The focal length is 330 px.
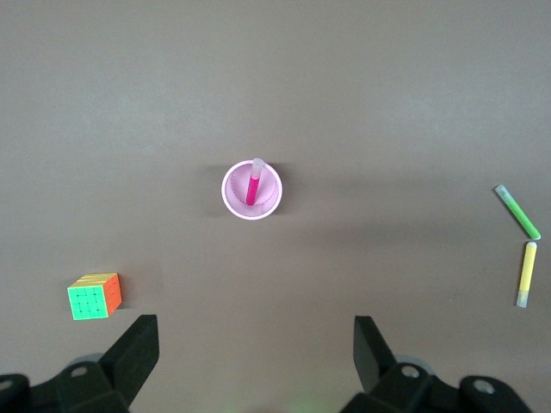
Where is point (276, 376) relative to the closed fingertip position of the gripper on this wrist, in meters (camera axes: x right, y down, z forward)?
(0.008, 0.276, 0.510)

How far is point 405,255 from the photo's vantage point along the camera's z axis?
63.4 centimetres

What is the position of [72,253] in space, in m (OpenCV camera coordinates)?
(-0.377, 0.079, 0.607)

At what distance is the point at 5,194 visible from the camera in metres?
0.581

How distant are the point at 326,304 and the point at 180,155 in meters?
0.390

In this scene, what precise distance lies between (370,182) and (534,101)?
0.321m

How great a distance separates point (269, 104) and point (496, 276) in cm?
55.0

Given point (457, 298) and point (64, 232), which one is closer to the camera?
point (64, 232)

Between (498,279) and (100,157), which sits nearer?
(100,157)

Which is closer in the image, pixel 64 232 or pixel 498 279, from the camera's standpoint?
pixel 64 232

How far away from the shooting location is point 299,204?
607 millimetres

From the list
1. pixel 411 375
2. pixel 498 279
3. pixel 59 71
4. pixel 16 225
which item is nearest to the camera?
pixel 411 375

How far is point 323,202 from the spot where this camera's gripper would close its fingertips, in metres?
0.459

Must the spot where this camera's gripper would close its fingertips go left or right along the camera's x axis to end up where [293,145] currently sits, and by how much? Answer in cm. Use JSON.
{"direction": "right", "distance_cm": 3.7}

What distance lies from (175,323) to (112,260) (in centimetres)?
16.8

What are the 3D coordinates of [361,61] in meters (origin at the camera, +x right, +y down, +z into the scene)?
(0.141, -0.252, 0.561)

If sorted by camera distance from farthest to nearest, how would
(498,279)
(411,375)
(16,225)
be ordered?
1. (498,279)
2. (16,225)
3. (411,375)

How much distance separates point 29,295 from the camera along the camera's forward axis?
620mm

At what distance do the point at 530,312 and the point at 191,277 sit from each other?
0.680 metres

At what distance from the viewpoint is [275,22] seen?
0.544 meters

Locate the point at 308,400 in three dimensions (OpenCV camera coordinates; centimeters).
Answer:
(6.4, 39.6, 68.9)

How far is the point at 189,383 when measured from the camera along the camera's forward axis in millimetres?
671

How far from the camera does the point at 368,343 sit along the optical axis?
0.125 meters

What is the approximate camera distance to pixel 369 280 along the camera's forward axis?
25.24 inches

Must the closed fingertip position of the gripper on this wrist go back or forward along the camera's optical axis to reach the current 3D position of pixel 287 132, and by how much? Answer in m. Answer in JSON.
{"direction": "forward", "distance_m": 0.416}

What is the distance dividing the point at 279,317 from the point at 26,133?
0.556 meters

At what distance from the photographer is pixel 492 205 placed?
0.622m
